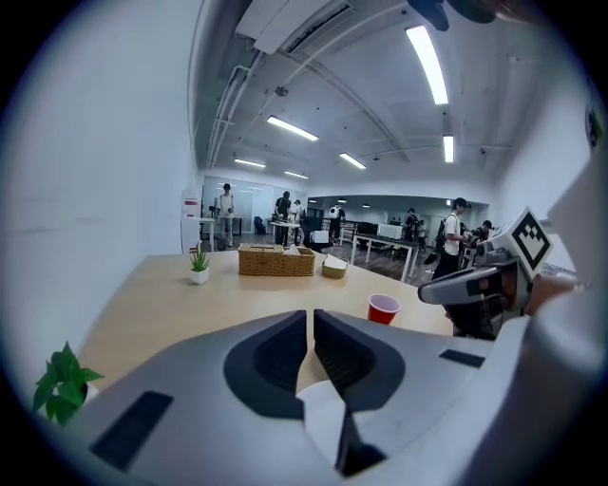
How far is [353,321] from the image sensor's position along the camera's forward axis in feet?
0.279

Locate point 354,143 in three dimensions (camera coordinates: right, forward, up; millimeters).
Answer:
(1391, 3655, 2880)

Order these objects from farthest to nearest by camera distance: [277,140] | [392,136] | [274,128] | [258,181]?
1. [258,181]
2. [277,140]
3. [274,128]
4. [392,136]

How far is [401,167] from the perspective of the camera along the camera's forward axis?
382.9 centimetres

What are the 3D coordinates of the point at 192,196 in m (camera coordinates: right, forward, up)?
(-1.852, 1.882, 0.722)

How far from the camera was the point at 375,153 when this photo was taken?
3.713 m

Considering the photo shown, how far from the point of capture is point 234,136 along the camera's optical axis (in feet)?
11.231

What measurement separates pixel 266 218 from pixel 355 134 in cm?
412.1

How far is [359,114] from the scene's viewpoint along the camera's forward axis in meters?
2.480

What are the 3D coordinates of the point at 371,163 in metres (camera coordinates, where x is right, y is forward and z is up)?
(2.210, 4.353, 2.666)

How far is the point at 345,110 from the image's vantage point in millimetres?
2446

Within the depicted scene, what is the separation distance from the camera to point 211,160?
3.846 m

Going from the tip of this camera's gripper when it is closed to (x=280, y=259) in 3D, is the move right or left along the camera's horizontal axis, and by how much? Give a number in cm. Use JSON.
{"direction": "left", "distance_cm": 11.3}

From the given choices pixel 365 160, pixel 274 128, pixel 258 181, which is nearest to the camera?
pixel 274 128

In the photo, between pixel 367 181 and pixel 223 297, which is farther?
pixel 367 181

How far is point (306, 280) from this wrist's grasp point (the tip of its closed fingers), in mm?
444

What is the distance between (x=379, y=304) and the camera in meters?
0.308

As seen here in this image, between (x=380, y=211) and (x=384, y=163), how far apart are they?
163.7 centimetres

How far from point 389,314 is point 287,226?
11.052 feet

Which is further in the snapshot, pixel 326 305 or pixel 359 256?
pixel 359 256

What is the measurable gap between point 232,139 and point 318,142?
2.679m

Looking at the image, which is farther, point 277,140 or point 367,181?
point 367,181

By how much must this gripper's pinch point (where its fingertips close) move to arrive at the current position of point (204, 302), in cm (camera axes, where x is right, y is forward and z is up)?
(-28.3, 20.7, -11.1)

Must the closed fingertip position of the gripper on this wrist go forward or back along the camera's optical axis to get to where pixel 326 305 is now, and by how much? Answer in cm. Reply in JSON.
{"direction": "forward", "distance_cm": 28.0}

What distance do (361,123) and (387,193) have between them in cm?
234.9

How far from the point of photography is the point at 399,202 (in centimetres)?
431.6

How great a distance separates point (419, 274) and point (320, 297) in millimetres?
3338
